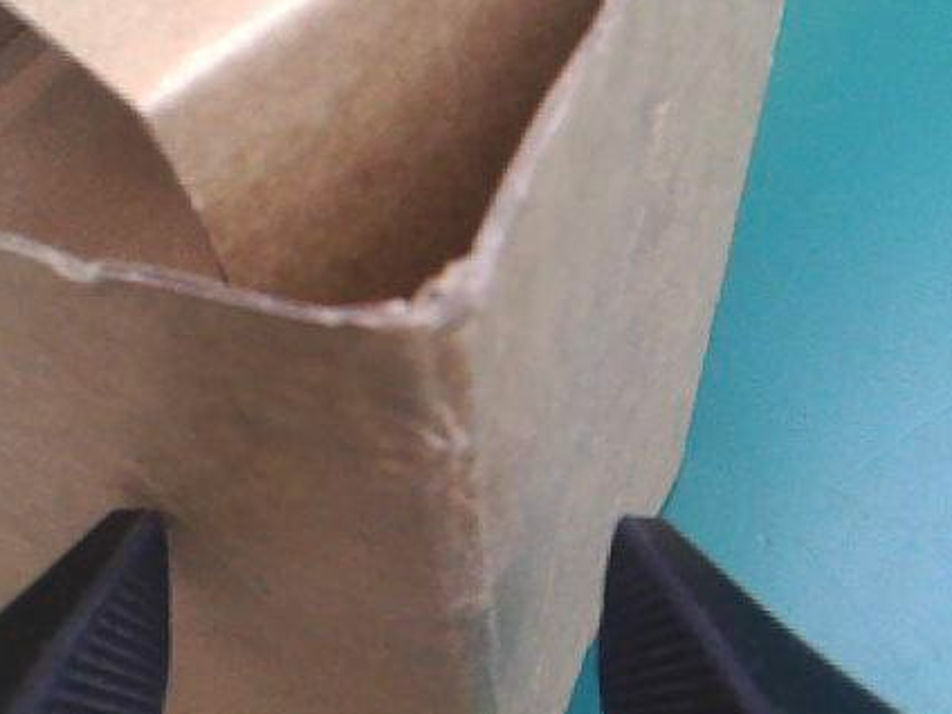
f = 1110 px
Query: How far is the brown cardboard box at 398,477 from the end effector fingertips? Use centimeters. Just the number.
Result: 3.3
